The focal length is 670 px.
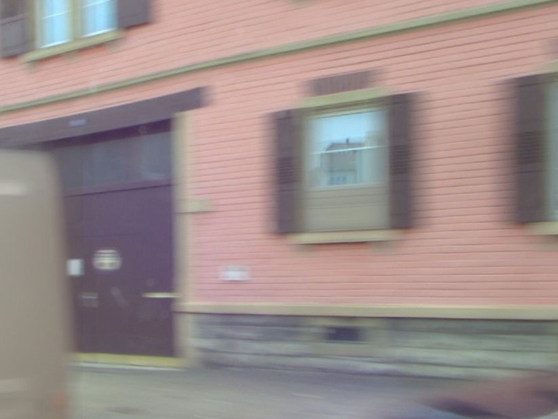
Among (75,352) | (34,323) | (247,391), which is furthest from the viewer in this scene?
(75,352)

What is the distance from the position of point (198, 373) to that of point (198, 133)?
3229 mm

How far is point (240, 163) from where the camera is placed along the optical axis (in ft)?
30.1

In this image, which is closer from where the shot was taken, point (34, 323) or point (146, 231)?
point (34, 323)

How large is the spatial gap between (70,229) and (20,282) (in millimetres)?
5246

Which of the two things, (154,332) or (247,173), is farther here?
(154,332)

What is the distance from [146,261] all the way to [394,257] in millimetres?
3877

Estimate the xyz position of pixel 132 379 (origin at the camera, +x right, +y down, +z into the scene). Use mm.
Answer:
(-1881, 2084, 8249)

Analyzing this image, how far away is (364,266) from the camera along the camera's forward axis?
8362 millimetres

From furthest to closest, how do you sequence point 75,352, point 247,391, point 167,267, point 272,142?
point 75,352 > point 167,267 > point 272,142 > point 247,391

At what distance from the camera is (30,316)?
558 centimetres

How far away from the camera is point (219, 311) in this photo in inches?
359

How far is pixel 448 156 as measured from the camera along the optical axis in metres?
8.06

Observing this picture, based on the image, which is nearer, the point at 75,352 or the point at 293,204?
the point at 293,204

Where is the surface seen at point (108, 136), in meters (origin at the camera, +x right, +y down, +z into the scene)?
(-2.68, -1.11, 10.43)

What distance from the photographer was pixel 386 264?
27.1ft

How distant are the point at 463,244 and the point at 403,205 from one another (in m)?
0.81

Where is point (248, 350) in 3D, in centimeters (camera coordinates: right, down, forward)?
(-42, 183, 890)

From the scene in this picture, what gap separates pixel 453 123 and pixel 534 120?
0.86m

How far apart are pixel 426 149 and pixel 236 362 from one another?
364 centimetres

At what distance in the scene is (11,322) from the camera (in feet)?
17.6

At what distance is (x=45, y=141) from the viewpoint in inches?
429

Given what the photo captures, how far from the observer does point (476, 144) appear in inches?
312
